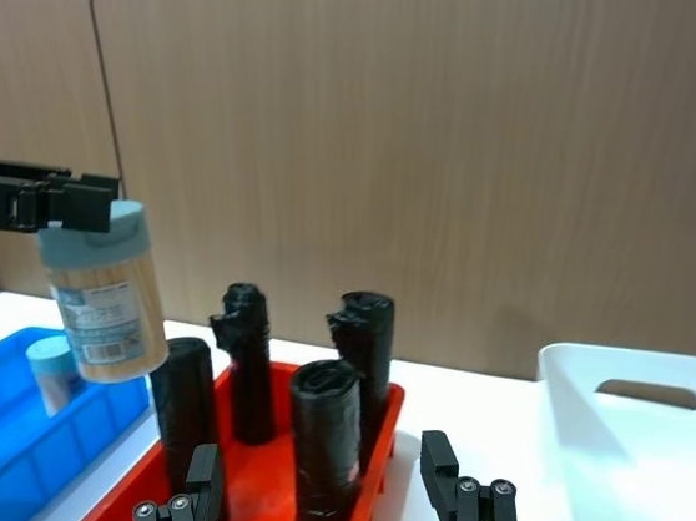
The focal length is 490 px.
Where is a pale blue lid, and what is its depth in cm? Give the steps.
Position in the image: (66, 249)
Opposite edges: (41, 254), (145, 222)
Size in the image = sqrt((145 - 41)^2 + (254 - 222)^2) = 109 px
Real size ≈ 4.6 cm
Depth = focal length * real size / size in the image = 490 * 4.6 / 109 = 20.7 cm
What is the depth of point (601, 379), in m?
0.430
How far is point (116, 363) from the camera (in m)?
0.237
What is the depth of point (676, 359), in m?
0.410
